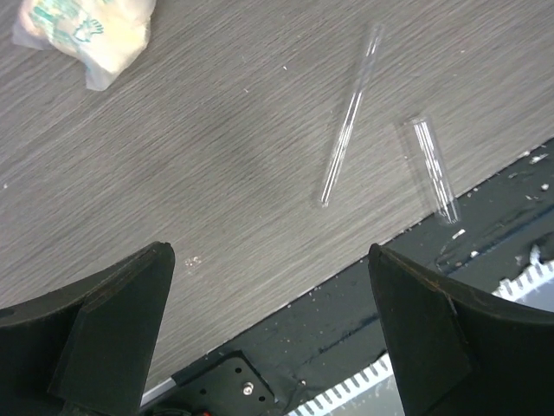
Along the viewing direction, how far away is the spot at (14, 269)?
The depth is 11.1 inches.
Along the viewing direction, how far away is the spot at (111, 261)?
The depth is 11.3 inches.
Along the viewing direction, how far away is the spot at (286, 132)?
The depth is 10.8 inches.
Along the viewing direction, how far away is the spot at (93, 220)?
The depth is 10.9 inches.
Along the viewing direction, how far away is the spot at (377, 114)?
The depth is 10.9 inches.
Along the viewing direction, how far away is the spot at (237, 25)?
The depth is 9.9 inches.
